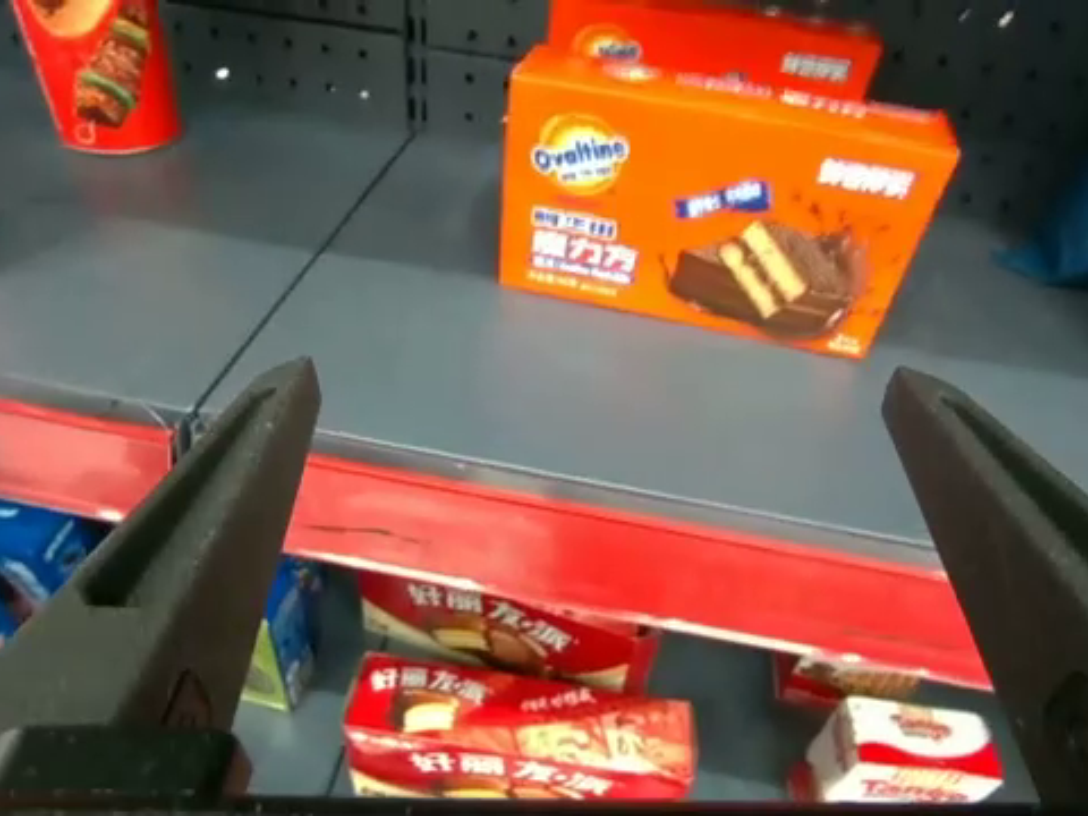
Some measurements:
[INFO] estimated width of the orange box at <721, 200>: 10 centimetres.
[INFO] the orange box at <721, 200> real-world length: 17 centimetres.
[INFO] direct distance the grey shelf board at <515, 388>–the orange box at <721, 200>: 11 centimetres.
